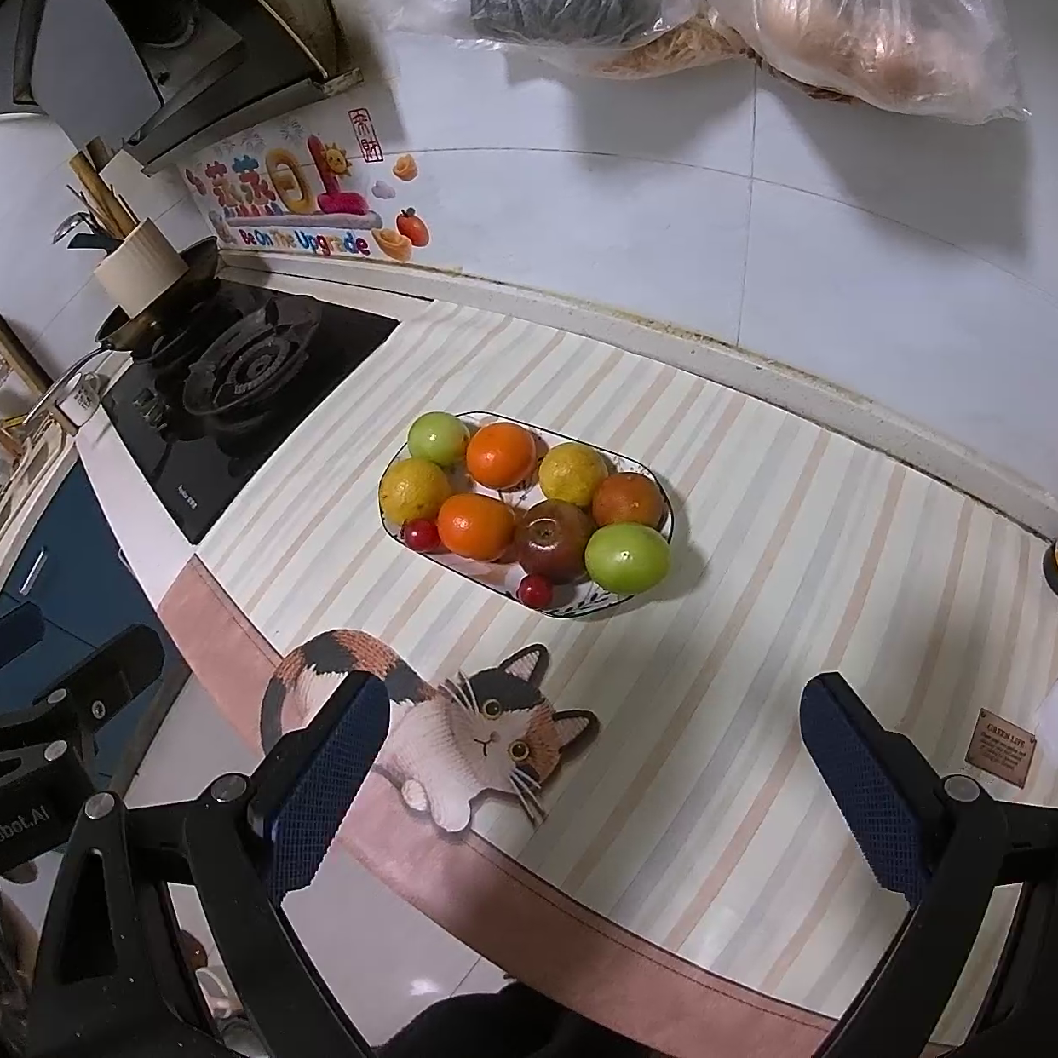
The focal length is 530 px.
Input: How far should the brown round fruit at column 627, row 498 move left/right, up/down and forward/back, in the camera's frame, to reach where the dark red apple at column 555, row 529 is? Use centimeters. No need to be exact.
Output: 5 cm left, 2 cm down and 1 cm back.
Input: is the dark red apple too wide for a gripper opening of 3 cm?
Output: Yes.
